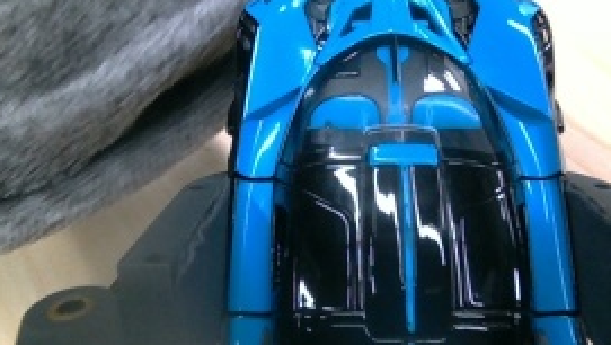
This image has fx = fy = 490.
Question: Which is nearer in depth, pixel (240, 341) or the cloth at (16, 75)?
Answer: Pixel (240, 341)

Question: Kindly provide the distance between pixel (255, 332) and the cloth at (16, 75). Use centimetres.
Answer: Approximately 9.1 centimetres

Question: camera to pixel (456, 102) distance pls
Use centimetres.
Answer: Approximately 8.3 centimetres

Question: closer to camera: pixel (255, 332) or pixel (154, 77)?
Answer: Pixel (255, 332)

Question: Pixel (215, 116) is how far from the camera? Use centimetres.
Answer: Approximately 15.7 centimetres

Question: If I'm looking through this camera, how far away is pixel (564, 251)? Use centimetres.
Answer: Approximately 7.6 centimetres

